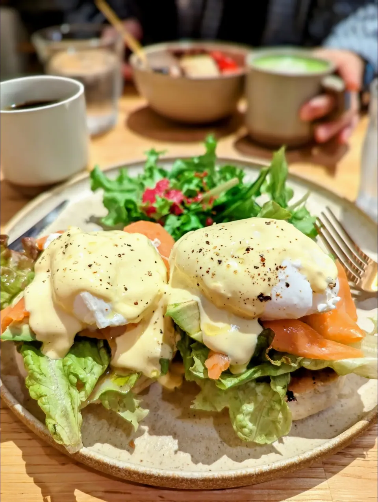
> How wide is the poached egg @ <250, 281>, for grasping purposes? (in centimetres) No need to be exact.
8
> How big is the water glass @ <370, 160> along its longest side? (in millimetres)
100
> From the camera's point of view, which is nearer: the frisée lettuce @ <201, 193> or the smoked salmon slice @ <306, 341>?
smoked salmon slice
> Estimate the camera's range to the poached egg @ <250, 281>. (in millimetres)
298
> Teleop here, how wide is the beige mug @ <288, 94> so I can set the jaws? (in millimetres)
93
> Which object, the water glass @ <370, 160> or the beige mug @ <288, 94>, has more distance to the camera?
beige mug
